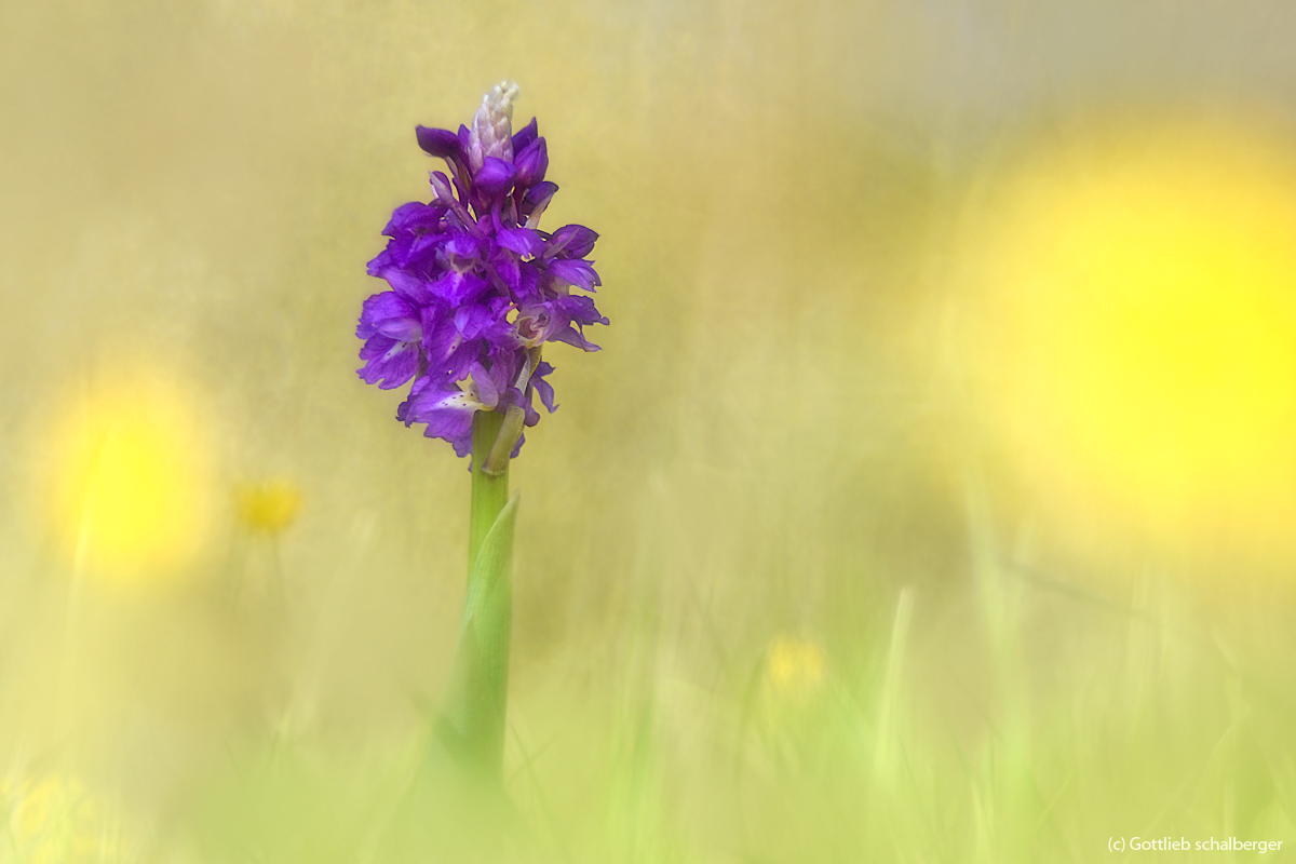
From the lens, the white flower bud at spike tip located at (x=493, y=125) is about 21.9 cm away.
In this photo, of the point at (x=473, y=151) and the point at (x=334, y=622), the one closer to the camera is the point at (x=473, y=151).
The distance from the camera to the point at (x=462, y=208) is 22.0 cm.
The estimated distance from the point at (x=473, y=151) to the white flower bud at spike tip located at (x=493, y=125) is 0.5 cm.
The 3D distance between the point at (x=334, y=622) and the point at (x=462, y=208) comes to 9.7 cm.
